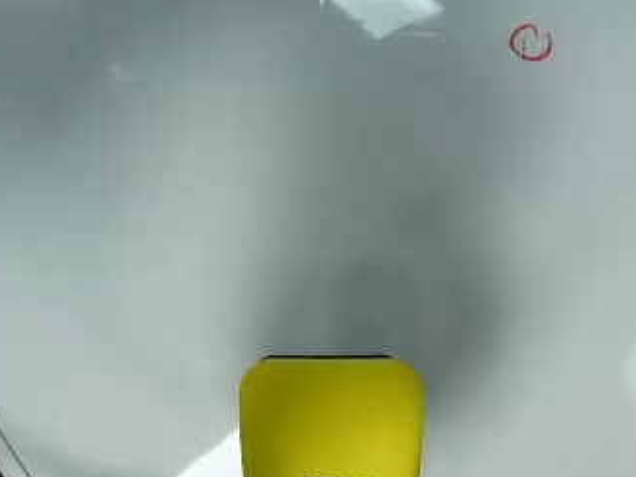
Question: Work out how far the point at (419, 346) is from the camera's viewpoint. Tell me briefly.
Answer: From the viewpoint of this photo, the point at (419, 346) is 0.157 meters away.

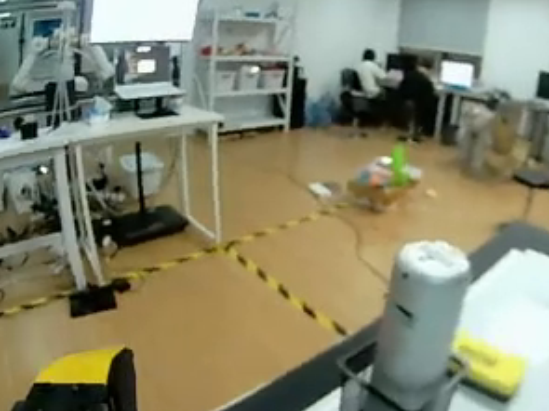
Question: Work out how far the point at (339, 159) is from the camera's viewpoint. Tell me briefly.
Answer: From the viewpoint of this photo, the point at (339, 159) is 4.035 meters away.

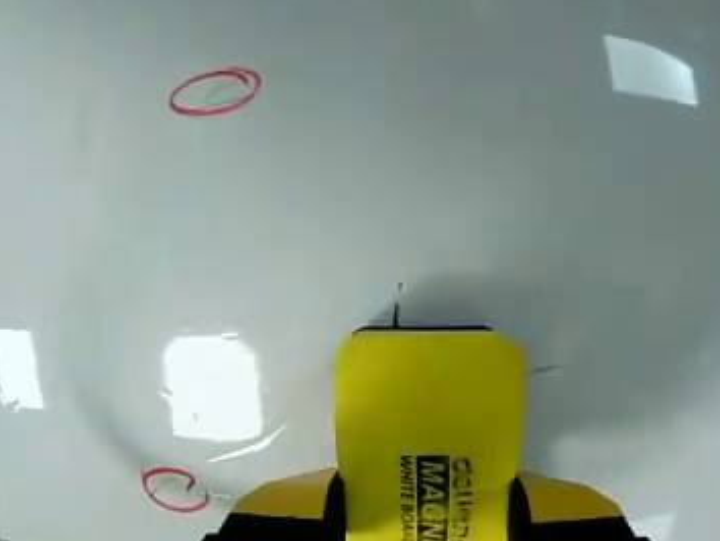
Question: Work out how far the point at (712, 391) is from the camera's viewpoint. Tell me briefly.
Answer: From the viewpoint of this photo, the point at (712, 391) is 0.122 meters away.

